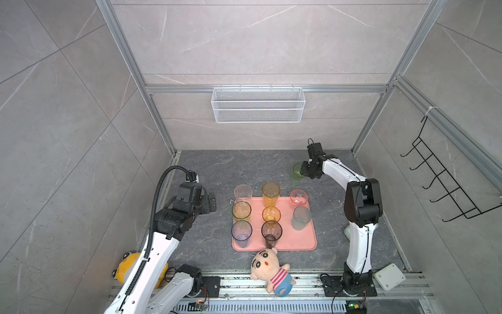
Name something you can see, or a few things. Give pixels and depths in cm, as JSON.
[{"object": "tall blue glass", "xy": [242, 231], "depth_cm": 85.3}, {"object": "tall yellow glass", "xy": [272, 190], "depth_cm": 87.4}, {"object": "dark grey glass", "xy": [271, 235], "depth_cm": 86.8}, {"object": "short yellow glass", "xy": [270, 213], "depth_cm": 91.0}, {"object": "boy plush doll", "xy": [266, 262], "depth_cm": 72.7}]
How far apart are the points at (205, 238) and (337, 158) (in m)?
0.669
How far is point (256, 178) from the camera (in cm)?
109.8
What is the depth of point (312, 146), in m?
0.856
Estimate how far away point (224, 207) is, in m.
0.977
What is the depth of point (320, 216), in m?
0.949
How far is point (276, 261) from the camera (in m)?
0.741
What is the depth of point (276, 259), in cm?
74.9
